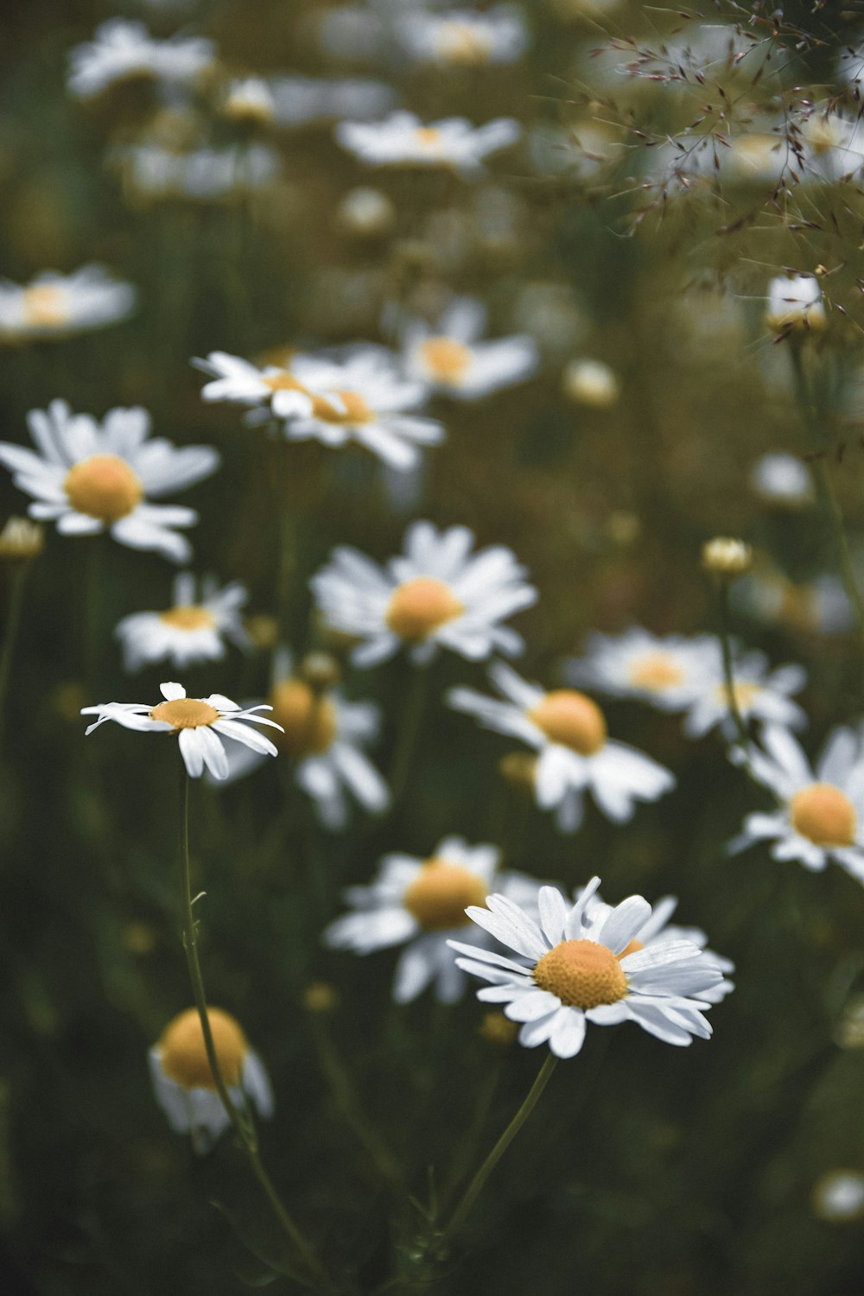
Of the surface at (439, 943) and the thin stem @ (219, 1083), is the latter farther from the camera? Answer yes or no. -> no
The green flower stem @ (498, 1151) and the surface at (85, 507): how much farther off is the second one? -> around 9.3 cm
Please report the distance between the lens and the surface at (119, 505). -> around 35.1 cm
I'd like to know the distance between the surface at (414, 600) and the thin stem @ (219, 1083). -> around 13.1 cm
If you stretched a string from the surface at (119, 505) straight to the green flower stem @ (498, 1151), how long would it be? -> around 15.7 cm
